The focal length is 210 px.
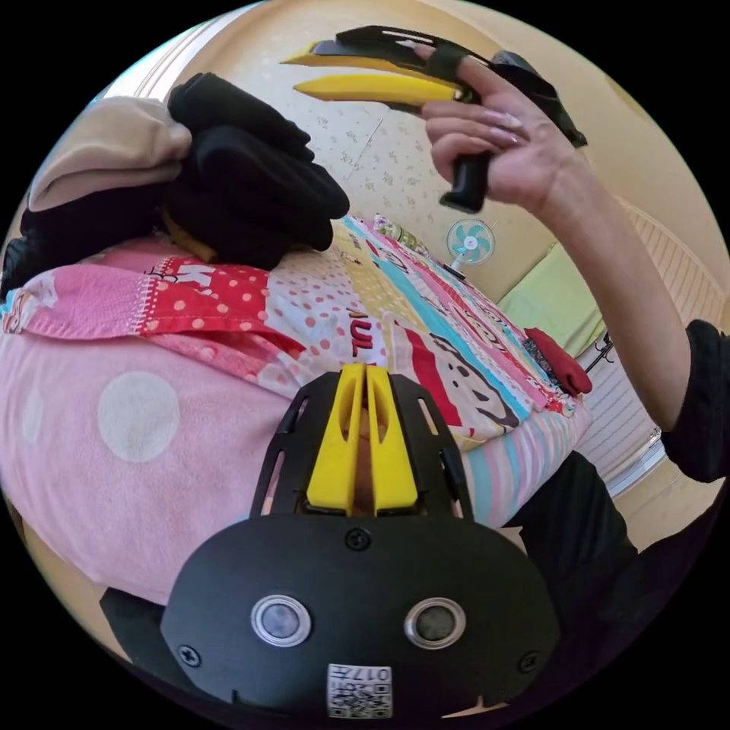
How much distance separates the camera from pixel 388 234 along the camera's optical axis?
46.32 inches

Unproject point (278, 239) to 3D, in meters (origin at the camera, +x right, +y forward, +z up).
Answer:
(-0.112, 0.220, 0.164)

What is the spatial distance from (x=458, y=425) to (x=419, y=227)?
1.660 metres

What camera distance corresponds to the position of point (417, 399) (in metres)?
0.100

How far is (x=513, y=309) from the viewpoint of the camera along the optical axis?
6.206 feet

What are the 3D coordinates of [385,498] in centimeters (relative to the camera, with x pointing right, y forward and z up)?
(0.5, 6.1, -4.0)

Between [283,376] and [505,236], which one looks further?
[505,236]

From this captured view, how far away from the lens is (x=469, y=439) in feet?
0.497

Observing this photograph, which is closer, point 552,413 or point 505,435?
point 505,435

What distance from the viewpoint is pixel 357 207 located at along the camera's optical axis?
1.174 meters

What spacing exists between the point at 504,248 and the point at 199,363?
7.548 feet

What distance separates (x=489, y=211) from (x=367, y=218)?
40.18 inches

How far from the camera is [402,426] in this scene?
8.7 cm

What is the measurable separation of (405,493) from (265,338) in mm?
114

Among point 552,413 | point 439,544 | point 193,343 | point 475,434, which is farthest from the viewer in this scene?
point 552,413

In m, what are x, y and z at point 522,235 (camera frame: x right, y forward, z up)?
(1.439, 1.454, 1.293)

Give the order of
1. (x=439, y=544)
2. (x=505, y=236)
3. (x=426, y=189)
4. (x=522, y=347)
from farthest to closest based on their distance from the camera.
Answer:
1. (x=505, y=236)
2. (x=426, y=189)
3. (x=522, y=347)
4. (x=439, y=544)

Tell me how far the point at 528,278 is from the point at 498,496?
2519mm

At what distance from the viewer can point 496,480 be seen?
0.155 metres

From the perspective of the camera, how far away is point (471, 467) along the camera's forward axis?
0.491 feet

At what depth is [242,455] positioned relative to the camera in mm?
82

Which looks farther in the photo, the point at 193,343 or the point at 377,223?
the point at 377,223

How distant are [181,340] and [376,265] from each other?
1.448 feet
